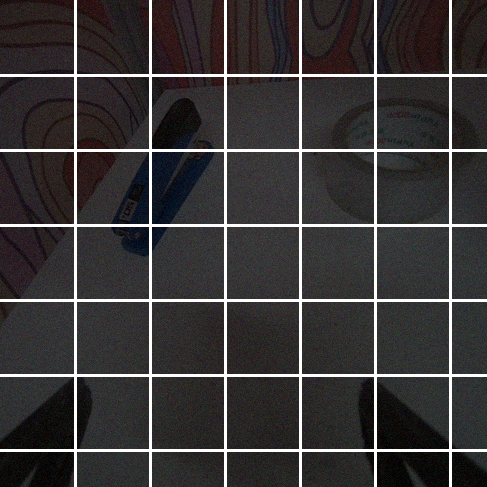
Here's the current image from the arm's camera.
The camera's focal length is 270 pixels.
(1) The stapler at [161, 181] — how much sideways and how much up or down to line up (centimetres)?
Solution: 5.4 to the left and 1.9 up
